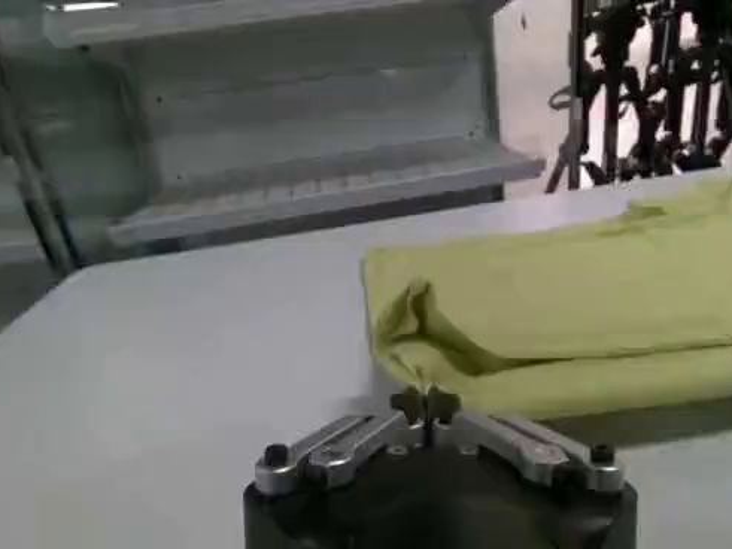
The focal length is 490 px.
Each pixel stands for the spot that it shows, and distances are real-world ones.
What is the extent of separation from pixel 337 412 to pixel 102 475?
12.3 centimetres

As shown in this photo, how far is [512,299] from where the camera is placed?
1.104ft

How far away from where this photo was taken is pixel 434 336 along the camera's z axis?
27.9cm

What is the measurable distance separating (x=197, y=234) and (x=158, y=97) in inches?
13.70

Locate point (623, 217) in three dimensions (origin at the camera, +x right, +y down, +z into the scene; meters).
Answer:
(0.258, -0.057, 0.477)

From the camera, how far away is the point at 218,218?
1.006 metres

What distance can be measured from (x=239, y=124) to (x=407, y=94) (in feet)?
1.452

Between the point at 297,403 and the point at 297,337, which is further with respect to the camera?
the point at 297,337

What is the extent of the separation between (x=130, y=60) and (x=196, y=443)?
1.210 metres

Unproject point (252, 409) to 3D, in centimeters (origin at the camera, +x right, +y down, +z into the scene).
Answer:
(-6.5, 7.8, 28.8)

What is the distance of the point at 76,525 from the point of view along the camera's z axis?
228 millimetres

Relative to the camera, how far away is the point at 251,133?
4.238ft

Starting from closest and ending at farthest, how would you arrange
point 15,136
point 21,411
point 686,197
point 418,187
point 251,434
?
1. point 251,434
2. point 21,411
3. point 686,197
4. point 15,136
5. point 418,187

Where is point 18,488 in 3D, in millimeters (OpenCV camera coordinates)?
(-176, 109, 257)

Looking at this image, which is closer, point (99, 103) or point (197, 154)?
point (99, 103)

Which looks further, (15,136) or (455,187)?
(455,187)

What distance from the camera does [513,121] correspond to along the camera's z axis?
4.401 ft

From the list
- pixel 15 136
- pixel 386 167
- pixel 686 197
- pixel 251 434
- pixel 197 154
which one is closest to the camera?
pixel 251 434

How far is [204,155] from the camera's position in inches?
51.18

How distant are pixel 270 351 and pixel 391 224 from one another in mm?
268

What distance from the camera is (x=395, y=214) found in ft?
4.484

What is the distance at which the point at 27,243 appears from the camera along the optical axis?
94.9cm

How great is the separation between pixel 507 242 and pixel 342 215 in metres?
0.937
